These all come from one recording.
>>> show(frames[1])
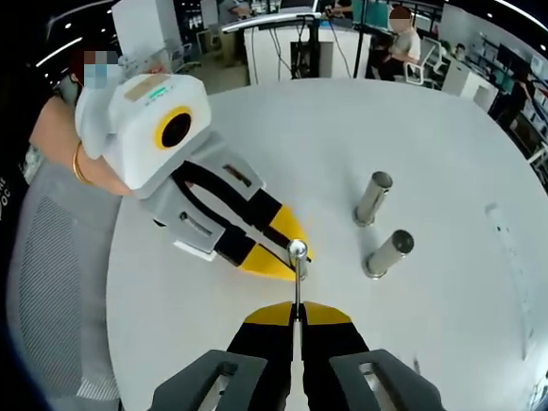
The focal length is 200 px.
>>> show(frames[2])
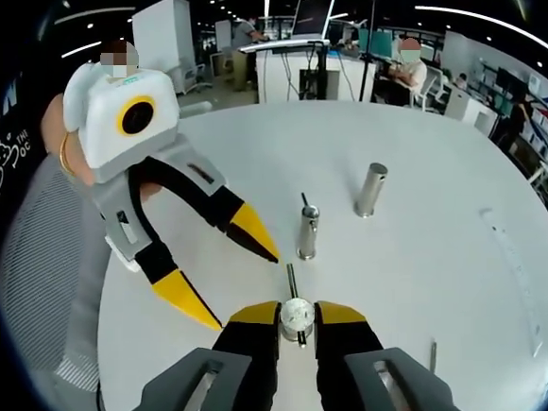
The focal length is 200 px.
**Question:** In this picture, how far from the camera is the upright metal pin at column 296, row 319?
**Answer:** 95 mm

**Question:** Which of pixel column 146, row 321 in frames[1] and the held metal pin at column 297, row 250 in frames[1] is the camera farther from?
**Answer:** pixel column 146, row 321 in frames[1]

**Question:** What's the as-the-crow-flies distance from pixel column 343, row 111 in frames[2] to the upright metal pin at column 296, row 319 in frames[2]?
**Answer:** 478 mm

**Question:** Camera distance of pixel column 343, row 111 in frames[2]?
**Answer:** 437 mm

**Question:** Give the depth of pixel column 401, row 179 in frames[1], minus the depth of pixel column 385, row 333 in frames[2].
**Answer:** 101 mm

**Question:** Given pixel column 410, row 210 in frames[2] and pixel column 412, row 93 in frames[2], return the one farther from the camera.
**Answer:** pixel column 412, row 93 in frames[2]

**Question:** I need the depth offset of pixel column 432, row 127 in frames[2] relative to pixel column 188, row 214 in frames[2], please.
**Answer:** 177 mm

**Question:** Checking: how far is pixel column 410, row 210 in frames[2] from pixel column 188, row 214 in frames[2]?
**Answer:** 288 mm

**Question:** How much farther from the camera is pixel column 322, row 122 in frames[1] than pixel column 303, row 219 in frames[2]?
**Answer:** 159 mm

